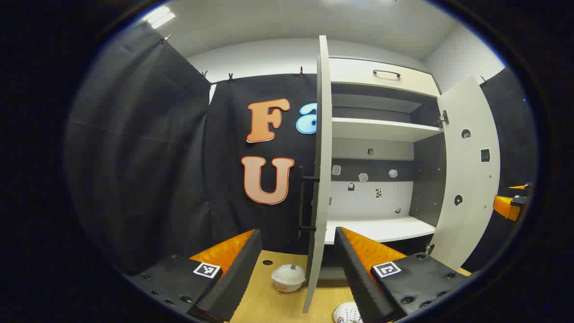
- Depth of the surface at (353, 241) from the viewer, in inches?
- 4.2 inches.
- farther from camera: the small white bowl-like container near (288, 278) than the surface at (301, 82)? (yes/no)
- No.
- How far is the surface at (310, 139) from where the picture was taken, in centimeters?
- 100.2 centimeters.
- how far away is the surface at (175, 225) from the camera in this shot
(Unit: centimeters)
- 63.9 centimeters.
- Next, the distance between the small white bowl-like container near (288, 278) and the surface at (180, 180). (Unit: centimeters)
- 81.2 centimeters.
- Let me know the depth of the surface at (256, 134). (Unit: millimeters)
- 1070 millimeters.
